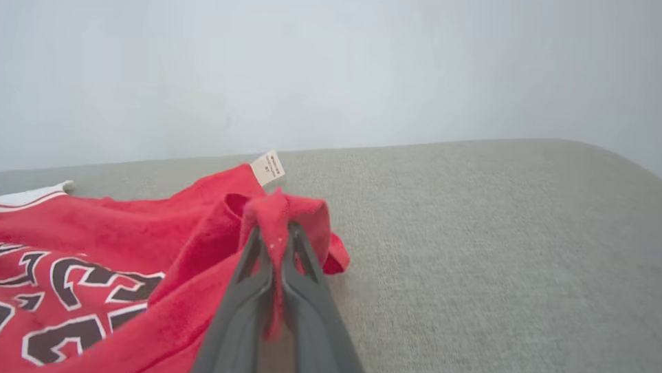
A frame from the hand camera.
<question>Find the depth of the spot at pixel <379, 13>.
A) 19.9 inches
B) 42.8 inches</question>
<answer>A</answer>
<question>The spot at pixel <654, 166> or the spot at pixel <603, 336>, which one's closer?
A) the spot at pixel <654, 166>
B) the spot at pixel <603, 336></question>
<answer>B</answer>
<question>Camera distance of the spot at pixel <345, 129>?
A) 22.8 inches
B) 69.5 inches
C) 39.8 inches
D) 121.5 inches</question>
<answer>A</answer>
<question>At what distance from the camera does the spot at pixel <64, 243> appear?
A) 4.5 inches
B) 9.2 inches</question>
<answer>B</answer>
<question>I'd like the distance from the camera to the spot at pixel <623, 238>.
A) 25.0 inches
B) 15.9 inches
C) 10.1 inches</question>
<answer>C</answer>
